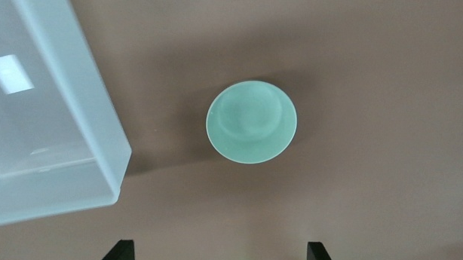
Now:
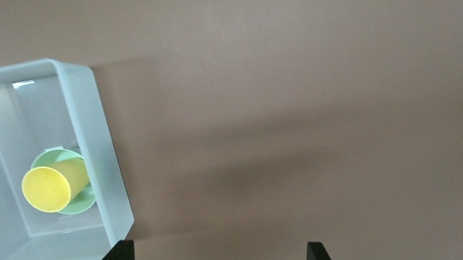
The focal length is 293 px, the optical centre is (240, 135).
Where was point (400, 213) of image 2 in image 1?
[455, 126]
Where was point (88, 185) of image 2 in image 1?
[63, 108]
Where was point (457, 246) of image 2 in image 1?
out of view
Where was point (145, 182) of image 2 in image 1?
[142, 101]
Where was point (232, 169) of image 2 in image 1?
[258, 79]
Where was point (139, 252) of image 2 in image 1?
[142, 186]
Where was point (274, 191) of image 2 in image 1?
[311, 105]
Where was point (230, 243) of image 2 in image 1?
[252, 170]
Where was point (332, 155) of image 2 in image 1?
[389, 56]
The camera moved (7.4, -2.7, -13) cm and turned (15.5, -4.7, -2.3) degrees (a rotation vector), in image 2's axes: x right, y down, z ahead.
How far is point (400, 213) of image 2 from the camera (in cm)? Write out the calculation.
In image 1: (455, 126)
Lens distortion: small
Corrected for the turn = (455, 126) rotated by (-15.5, 4.7, 2.3) degrees = (502, 219)
Disparity in x = 502 − 400 = 102 px
Pixels from centre = 502 − 240 = 262 px
Depth = (focal length × move right − pixels from centre × move ahead) / disparity = (293 × 7.4 − 262 × (-13)) / 102 = (2168.2 − (-3406)) / 102 = 5574.2 / 102 = 54.6 cm
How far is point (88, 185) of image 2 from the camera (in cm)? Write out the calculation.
In image 1: (63, 108)
Lens distortion: small
Corrected for the turn = (63, 108) rotated by (-15.5, 4.7, 2.3) degrees = (93, 181)
Disparity in x = 93 − 88 = 5 px, too small to triangulate
Depth by eye ≈ 51.9 cm
